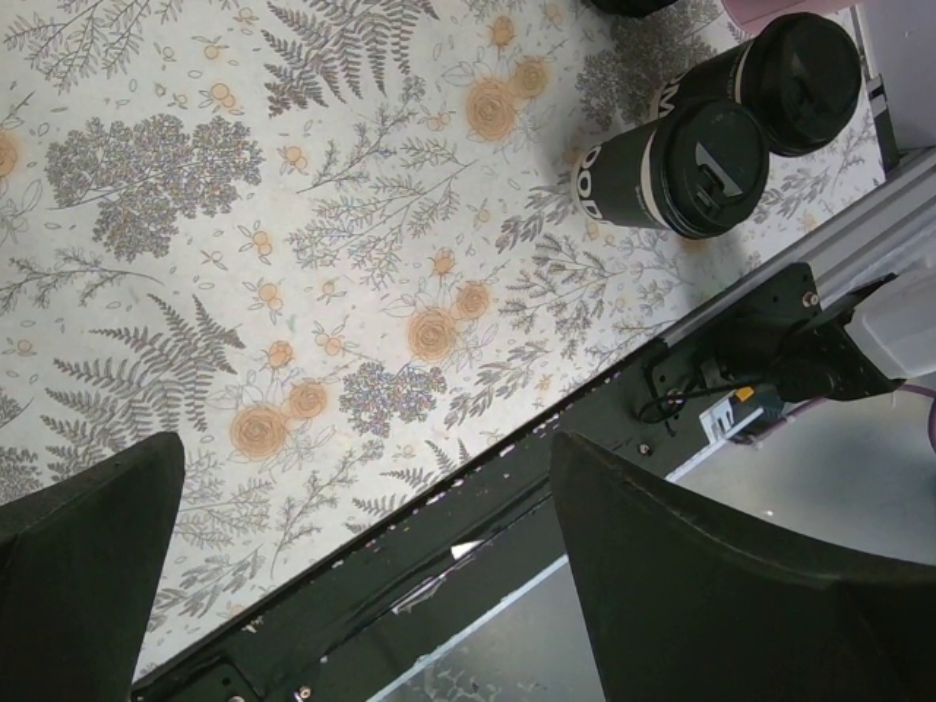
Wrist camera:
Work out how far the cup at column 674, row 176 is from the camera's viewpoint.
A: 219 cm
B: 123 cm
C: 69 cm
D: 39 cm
D
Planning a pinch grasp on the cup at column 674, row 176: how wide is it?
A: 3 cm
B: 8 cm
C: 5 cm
B
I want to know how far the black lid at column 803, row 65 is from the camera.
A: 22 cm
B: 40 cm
B
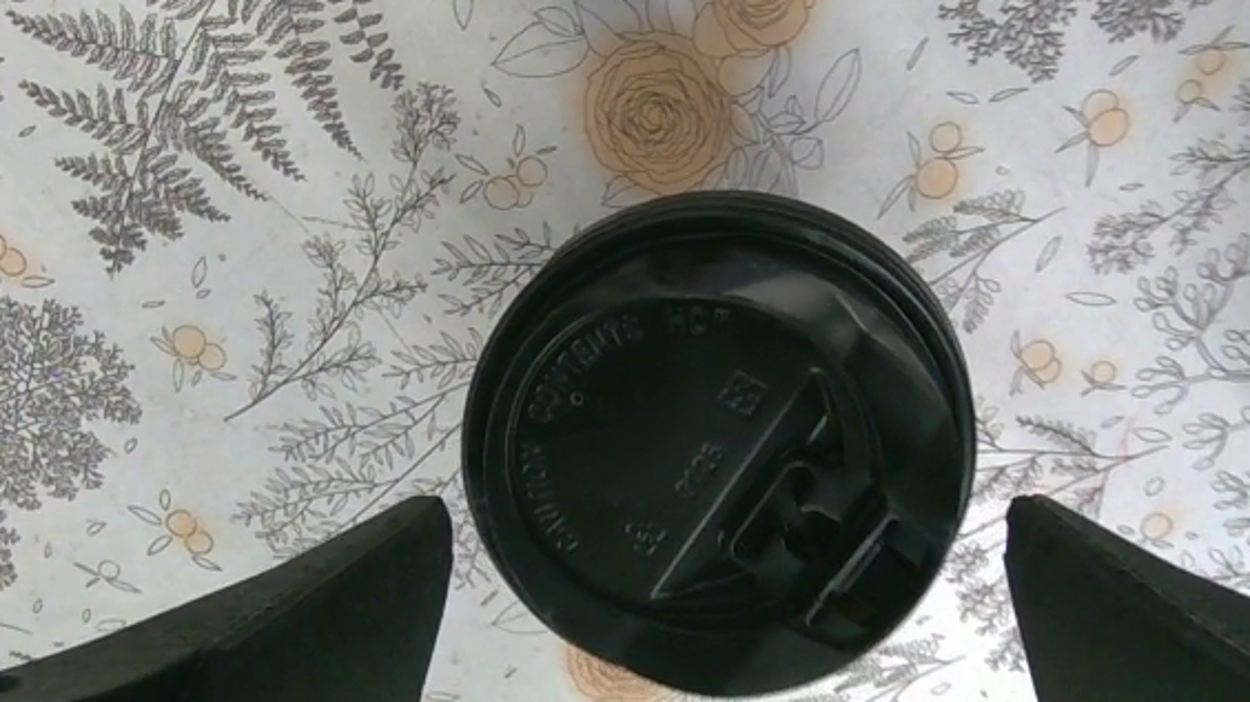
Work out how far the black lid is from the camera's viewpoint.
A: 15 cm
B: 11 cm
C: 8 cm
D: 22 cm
A
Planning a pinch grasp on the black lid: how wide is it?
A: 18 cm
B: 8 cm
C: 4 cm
B
